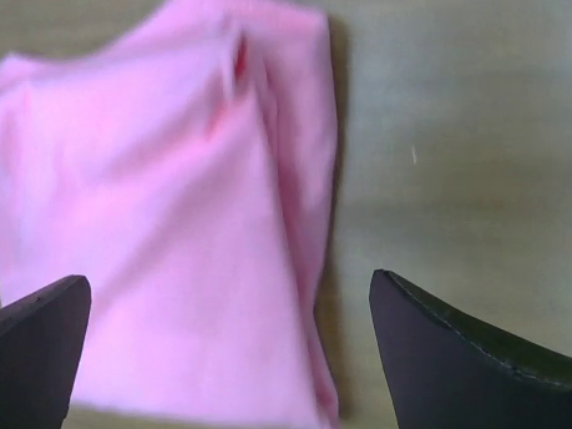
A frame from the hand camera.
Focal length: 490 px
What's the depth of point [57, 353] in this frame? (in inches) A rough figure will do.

The depth is 5 inches.

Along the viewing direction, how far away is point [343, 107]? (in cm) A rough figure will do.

Looks like 21 centimetres.

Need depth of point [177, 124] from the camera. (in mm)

Estimated at 236 millimetres.

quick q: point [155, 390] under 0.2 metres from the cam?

No

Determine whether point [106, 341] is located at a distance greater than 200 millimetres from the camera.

Yes

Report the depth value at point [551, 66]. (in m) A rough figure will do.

Roughly 0.18 metres.

